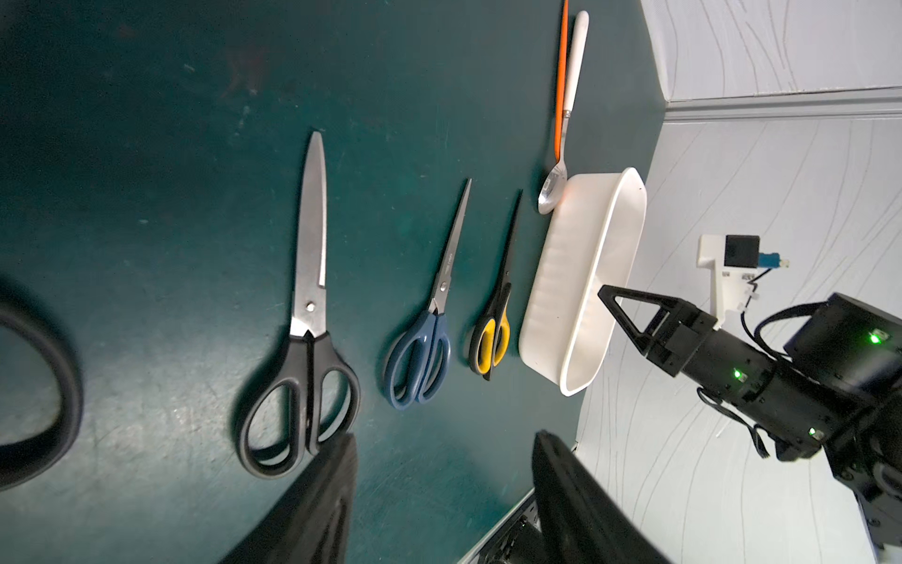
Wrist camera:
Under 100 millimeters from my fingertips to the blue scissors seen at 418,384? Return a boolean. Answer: false
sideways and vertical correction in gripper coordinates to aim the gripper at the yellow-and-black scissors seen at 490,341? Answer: right: 42 millimeters and down: 103 millimeters
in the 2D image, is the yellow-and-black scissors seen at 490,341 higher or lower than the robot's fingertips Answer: higher
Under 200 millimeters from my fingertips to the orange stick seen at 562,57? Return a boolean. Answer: false
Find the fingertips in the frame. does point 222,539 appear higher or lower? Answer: lower
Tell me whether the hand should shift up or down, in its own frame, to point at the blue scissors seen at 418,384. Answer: down
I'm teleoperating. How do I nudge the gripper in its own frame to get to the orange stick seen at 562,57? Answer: right: 105 millimeters, up: 123 millimeters and forward: 276 millimeters
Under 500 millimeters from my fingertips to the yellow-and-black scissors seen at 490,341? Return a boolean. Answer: true
